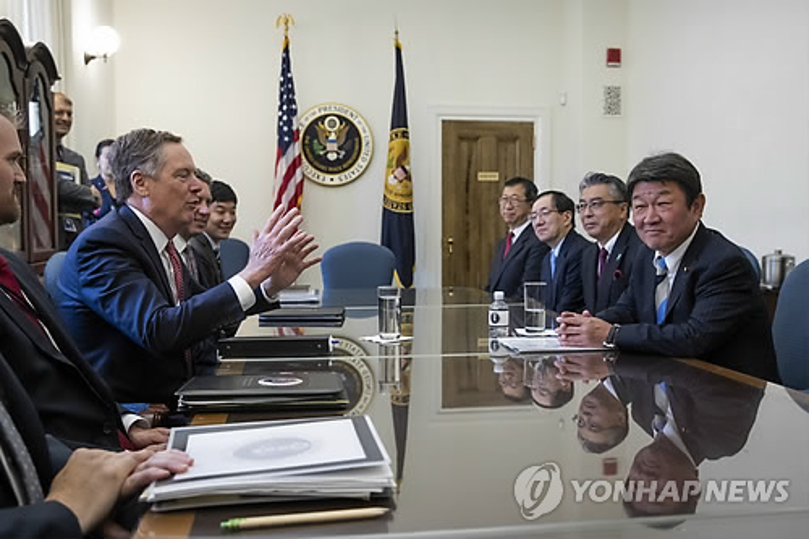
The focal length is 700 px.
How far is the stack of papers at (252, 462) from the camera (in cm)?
90.4
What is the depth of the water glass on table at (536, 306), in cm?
229.1
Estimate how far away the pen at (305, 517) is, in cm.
83.0
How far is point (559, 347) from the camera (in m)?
2.057
